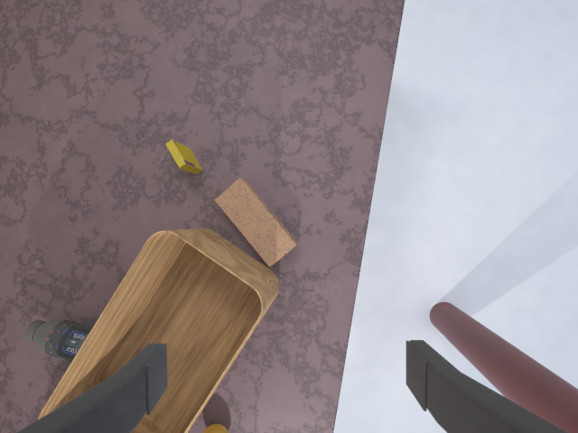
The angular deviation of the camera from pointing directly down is 7°.
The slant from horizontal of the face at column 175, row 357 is 0°.
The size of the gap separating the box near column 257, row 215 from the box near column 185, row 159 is 5cm.
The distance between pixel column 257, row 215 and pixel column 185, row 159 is 12cm.
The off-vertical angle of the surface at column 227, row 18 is 90°.
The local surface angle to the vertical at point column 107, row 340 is 0°.
